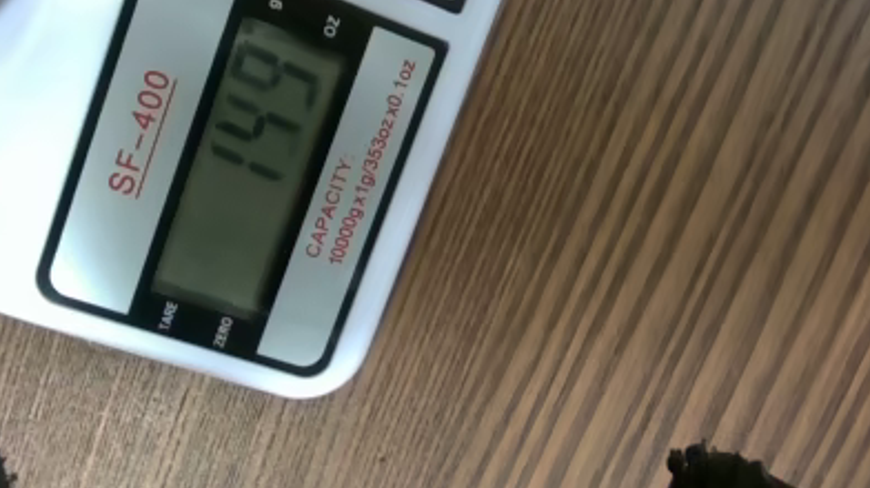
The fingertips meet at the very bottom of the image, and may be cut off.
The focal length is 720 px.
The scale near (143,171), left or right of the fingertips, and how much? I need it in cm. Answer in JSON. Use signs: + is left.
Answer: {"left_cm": 3.7}
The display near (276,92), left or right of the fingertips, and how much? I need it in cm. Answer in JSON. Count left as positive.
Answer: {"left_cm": 1.4}
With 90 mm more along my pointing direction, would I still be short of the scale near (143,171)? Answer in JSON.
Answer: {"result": false}
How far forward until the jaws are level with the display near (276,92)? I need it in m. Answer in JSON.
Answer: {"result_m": 0.055}
